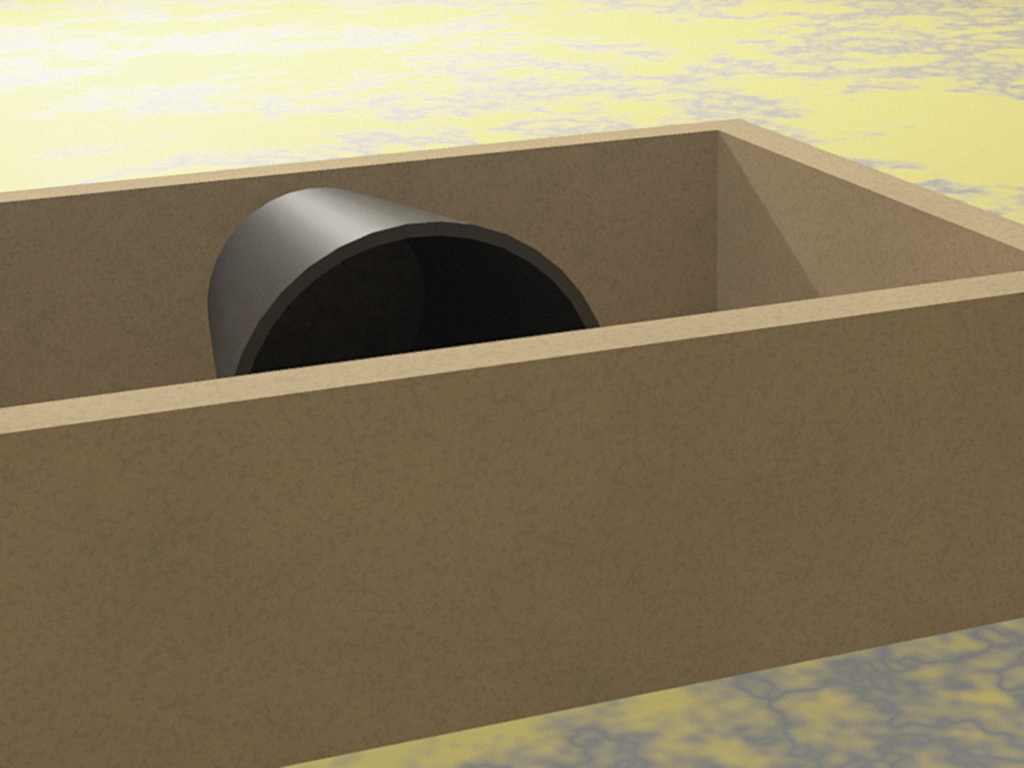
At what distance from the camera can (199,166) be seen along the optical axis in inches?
34.55

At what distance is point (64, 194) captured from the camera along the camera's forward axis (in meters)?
0.480

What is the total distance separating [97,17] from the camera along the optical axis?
146.3 centimetres

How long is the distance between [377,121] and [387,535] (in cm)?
67.0

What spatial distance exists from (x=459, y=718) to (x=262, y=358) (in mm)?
153

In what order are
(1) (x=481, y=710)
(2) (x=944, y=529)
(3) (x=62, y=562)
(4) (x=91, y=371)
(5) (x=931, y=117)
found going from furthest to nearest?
(5) (x=931, y=117)
(4) (x=91, y=371)
(2) (x=944, y=529)
(1) (x=481, y=710)
(3) (x=62, y=562)

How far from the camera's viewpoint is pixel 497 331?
0.442 m

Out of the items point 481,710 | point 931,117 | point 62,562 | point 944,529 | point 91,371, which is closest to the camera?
point 62,562

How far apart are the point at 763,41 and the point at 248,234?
0.830m

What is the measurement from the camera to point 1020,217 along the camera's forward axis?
28.59 inches

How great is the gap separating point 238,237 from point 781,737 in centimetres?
19.4

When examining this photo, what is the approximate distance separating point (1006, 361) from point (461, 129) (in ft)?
1.998

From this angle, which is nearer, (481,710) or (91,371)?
(481,710)

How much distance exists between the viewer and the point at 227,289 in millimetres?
423

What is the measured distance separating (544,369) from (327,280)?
0.495 feet

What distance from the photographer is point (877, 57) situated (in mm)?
1131

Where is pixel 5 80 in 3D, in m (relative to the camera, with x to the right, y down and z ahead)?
(-0.332, -0.199, 1.160)

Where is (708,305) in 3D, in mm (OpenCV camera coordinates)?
(61, -25, 553)

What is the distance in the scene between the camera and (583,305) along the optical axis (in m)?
0.389

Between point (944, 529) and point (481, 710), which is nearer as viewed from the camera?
point (481, 710)

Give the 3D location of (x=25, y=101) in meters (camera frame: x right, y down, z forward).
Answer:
(-0.296, -0.172, 1.079)

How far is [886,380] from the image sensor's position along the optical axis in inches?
14.10

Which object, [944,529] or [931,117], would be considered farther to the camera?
[931,117]
